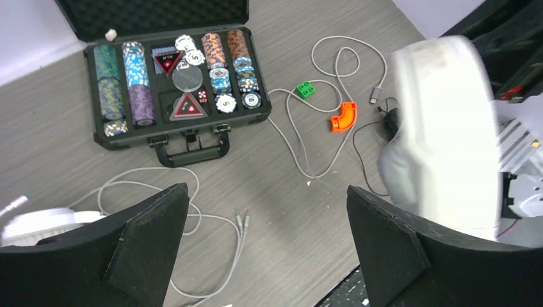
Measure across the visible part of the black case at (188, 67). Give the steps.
Physical span ≈ 32.6 cm
Endpoints: (90, 89), (255, 53)
Span in pixels = √((255 − 90)² + (89 − 53)²) = 169 px
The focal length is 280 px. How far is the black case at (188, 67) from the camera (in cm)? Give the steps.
Depth = focal length × physical span / span in pixels = 280 × 32.6 / 169 = 54.0 cm
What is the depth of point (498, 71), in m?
0.218
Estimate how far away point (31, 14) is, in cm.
49.6
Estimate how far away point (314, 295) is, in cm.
53.2
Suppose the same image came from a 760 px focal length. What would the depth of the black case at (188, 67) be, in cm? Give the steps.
Depth = focal length × physical span / span in pixels = 760 × 32.6 / 169 = 146.6 cm
